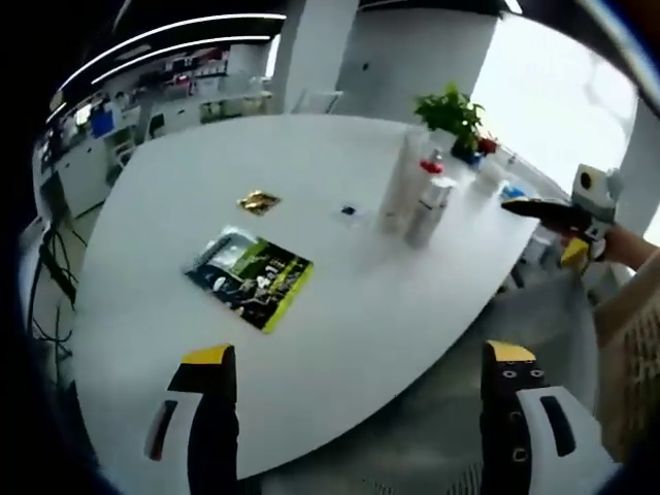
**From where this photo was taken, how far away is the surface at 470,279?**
Around 0.348 m.

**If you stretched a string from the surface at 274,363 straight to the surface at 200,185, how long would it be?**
Roughly 0.413 m in a straight line.

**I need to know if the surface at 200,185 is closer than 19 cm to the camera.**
no

